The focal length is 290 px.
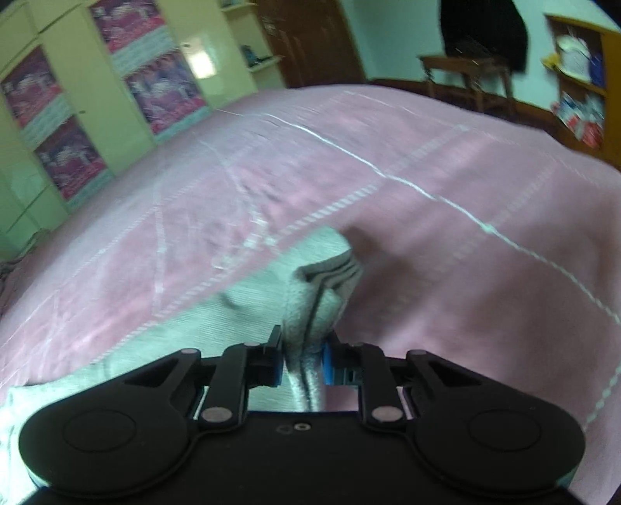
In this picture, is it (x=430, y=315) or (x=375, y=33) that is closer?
(x=430, y=315)

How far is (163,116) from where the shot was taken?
1593 mm

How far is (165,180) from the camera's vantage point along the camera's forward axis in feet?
2.102

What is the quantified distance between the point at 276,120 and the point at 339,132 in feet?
0.833

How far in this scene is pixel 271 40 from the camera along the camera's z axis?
197.4 centimetres

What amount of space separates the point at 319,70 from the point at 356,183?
8.703 feet

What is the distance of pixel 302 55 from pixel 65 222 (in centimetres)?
233.5

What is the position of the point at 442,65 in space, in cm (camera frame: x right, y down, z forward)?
(83.5, -118.1, 128.0)

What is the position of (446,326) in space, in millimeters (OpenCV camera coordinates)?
(89, 38, 161)

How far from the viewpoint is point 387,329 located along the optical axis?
0.175 m

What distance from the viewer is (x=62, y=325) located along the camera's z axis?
14.91 inches

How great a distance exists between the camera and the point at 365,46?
2.283 metres

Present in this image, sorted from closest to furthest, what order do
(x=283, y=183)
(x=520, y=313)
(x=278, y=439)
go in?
(x=278, y=439) < (x=520, y=313) < (x=283, y=183)

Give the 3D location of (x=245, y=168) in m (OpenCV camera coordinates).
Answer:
(-0.097, -0.163, 0.471)

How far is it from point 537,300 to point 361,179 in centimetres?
22.4

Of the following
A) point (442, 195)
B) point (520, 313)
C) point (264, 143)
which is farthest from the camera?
point (264, 143)

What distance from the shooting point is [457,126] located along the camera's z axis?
327 millimetres

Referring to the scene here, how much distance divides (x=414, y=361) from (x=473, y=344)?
0.093m

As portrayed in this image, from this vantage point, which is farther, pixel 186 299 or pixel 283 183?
pixel 283 183

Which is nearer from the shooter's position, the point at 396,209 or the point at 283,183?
the point at 396,209

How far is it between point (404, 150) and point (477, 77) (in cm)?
151.9

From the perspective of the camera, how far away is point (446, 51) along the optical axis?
136.5cm

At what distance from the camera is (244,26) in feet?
5.690
